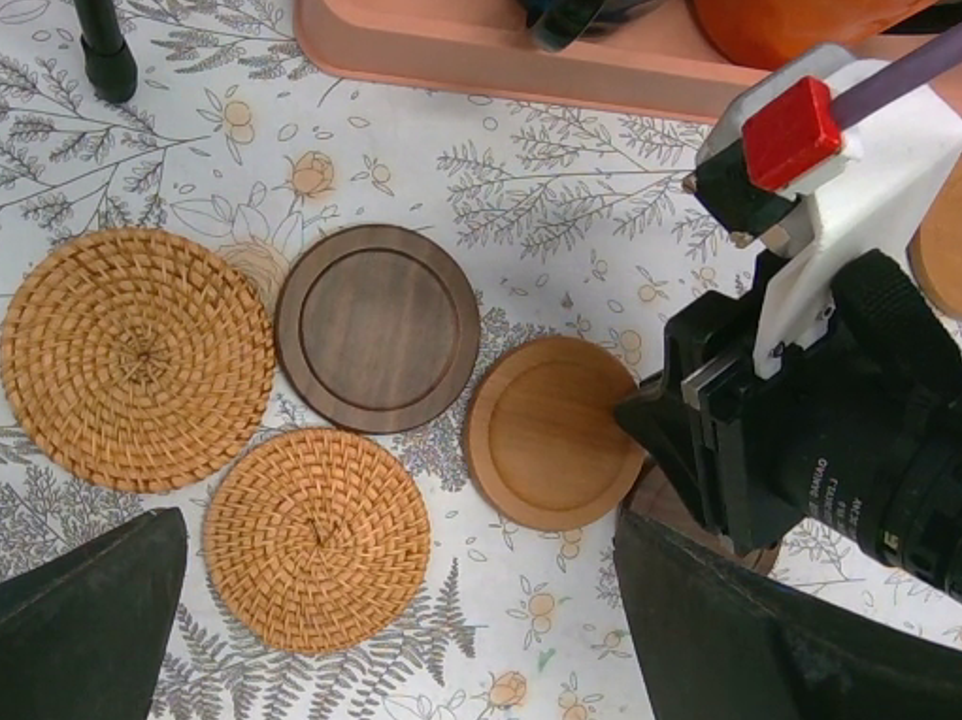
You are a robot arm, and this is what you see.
In terms of the image's left and right, which way does the pink tray at (453, 36) go to reach the woven coaster at (134, 343)? left
Is the direct distance between the dark brown coaster at (378, 325) and the gripper's fingertips over 430 mm? Answer yes or no. no
To get to the tan coaster at (555, 462), what vertical direction in the photo does the dark brown coaster at (378, 325) need to move in? down
Locate the dark brown coaster at (378, 325) first; is the tan coaster at (555, 462) on its left or right side in the image? right
